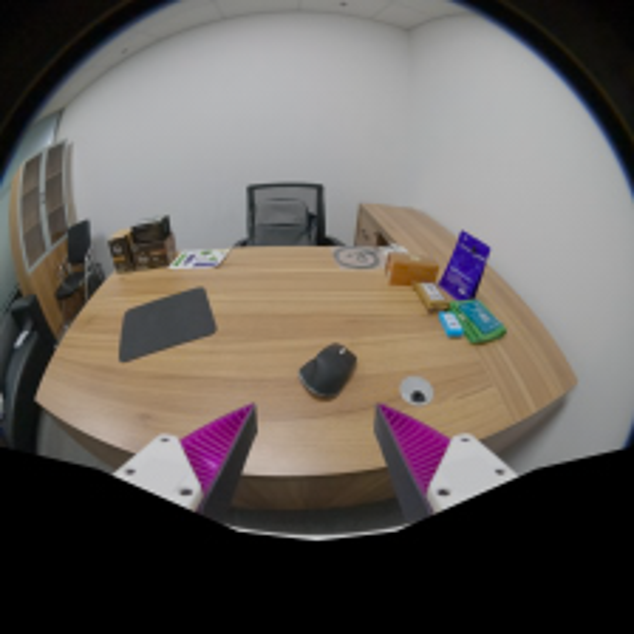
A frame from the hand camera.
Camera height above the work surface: 37cm
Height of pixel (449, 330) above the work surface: 2cm
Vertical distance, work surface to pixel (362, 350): 0cm
